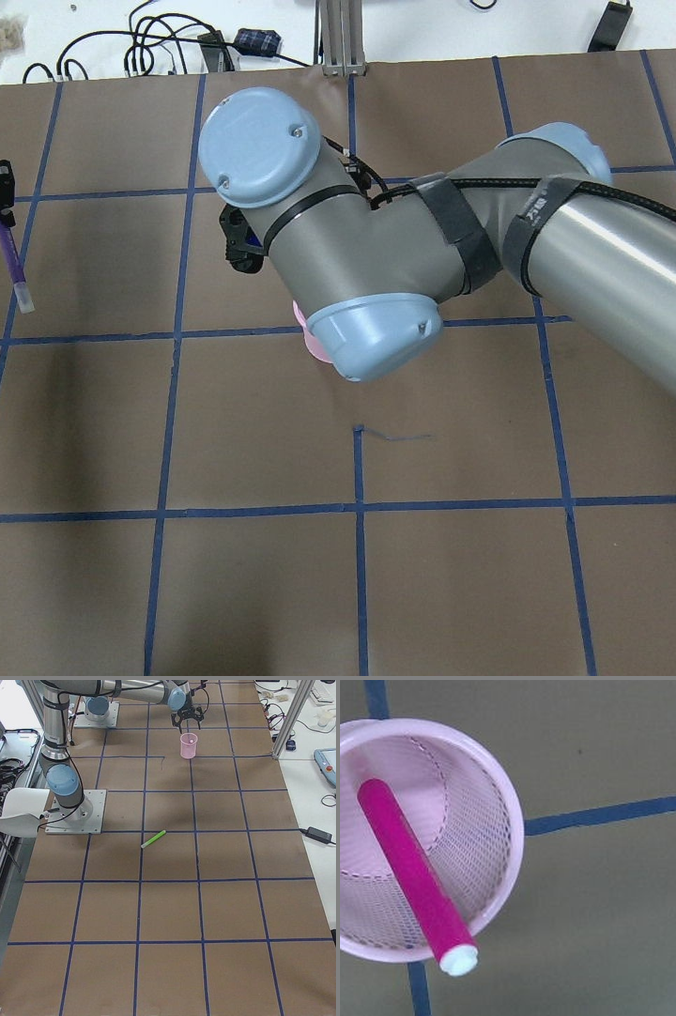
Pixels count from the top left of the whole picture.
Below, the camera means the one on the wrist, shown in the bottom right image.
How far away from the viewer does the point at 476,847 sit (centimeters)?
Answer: I'd say 25.4 cm.
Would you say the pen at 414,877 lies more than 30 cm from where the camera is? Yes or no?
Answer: no
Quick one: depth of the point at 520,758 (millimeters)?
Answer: About 319 mm from the camera.
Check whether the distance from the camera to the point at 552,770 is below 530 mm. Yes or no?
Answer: yes
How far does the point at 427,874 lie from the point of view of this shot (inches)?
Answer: 8.8 in or so.
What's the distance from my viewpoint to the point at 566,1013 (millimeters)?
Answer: Depth: 375 mm.
